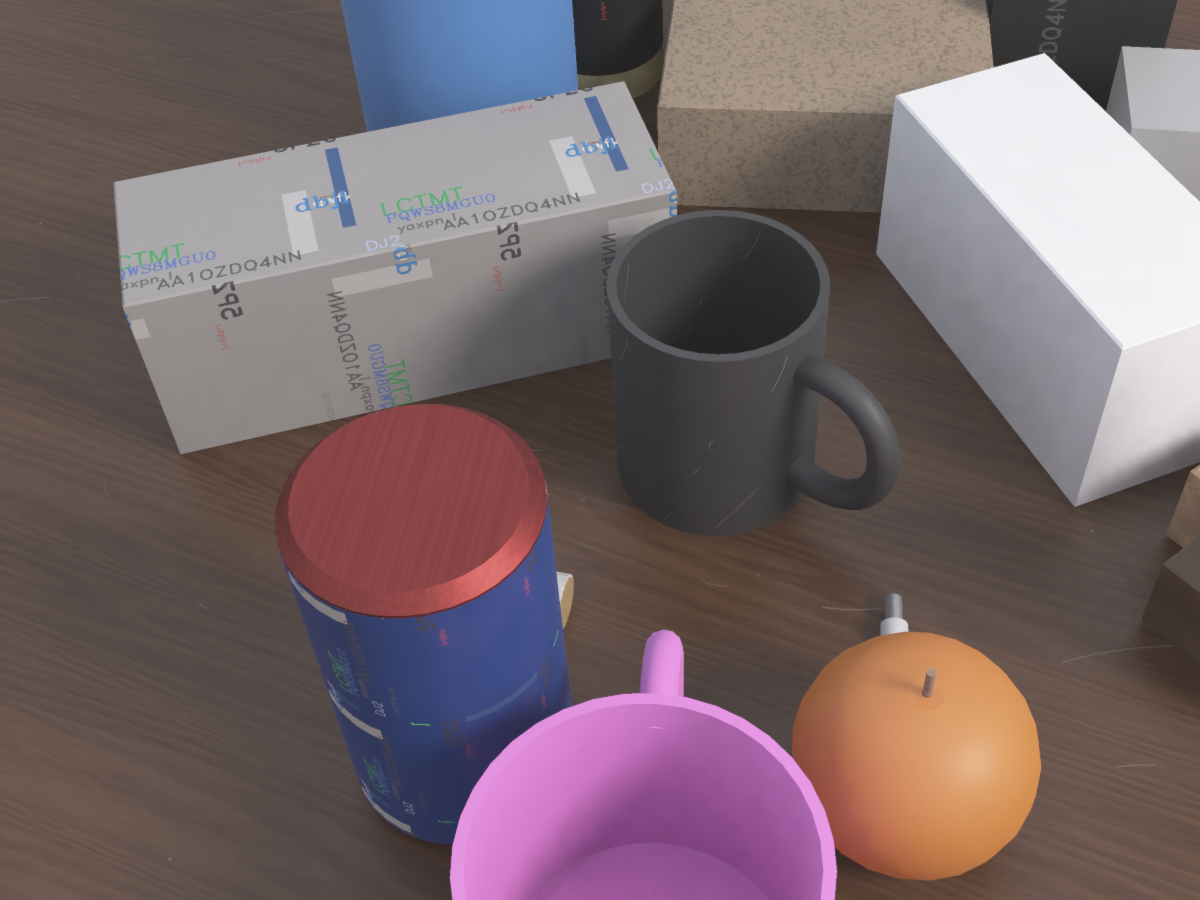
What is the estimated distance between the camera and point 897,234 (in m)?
0.563

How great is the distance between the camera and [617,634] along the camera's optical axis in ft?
1.561

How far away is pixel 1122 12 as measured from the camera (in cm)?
59.4

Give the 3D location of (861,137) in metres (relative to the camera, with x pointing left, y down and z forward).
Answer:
(-0.101, -0.120, 0.576)

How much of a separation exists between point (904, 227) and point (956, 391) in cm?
6.6

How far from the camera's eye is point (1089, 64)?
61.3 cm

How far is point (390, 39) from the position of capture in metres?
0.546

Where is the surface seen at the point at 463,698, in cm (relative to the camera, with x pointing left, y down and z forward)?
(3.4, 6.1, 37.0)

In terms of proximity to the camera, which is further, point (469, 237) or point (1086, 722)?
point (469, 237)

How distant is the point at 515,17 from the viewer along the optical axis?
21.34 inches

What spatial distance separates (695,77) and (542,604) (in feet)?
0.946

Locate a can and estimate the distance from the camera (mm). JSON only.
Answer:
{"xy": [426, 600], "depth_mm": 340}

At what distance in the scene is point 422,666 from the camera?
0.356m

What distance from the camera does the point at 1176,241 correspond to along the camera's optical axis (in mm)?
473

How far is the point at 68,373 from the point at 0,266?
0.076 meters

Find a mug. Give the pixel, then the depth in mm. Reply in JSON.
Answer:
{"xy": [644, 805], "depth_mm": 407}

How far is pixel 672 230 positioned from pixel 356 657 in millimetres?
190

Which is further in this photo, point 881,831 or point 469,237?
point 469,237

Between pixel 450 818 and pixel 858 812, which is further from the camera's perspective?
pixel 450 818
